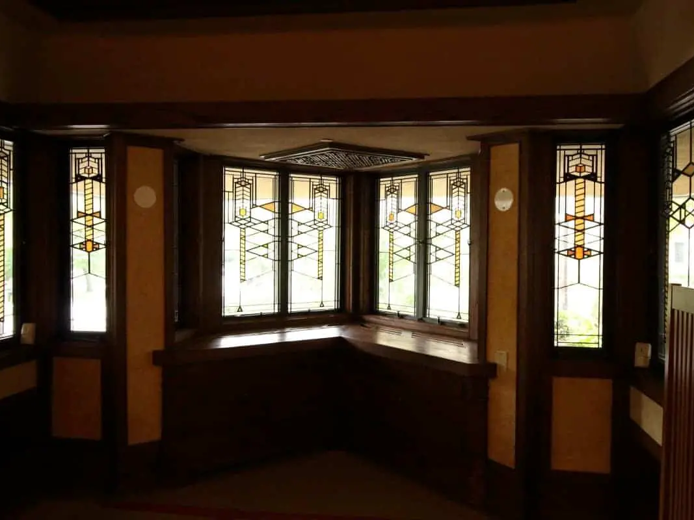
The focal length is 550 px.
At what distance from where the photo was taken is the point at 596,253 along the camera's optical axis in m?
3.05

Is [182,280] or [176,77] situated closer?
[176,77]

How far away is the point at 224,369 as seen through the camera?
3637 mm

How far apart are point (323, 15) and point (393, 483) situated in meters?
2.89

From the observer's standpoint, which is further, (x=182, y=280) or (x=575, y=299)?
(x=182, y=280)

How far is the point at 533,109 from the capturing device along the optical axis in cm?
281

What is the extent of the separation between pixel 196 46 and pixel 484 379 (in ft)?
8.19

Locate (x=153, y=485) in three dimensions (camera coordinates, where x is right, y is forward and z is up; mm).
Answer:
(-1228, 3473, -1433)

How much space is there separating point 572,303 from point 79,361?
9.89 feet

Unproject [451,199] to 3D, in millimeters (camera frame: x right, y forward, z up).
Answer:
(751, 3922, 436)

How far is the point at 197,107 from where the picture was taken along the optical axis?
3042 mm

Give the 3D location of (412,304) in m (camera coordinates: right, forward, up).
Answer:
(0.51, 4.24, -0.35)

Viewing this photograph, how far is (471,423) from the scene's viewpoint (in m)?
3.25

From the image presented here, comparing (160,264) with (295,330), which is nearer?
(160,264)

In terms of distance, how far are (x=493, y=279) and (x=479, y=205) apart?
1.91 feet

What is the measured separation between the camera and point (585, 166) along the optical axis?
10.1 feet

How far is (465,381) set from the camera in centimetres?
324

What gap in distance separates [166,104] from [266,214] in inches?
53.0

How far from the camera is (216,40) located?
3.00m

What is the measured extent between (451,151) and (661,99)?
53.9 inches

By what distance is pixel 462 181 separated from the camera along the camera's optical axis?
12.7 feet
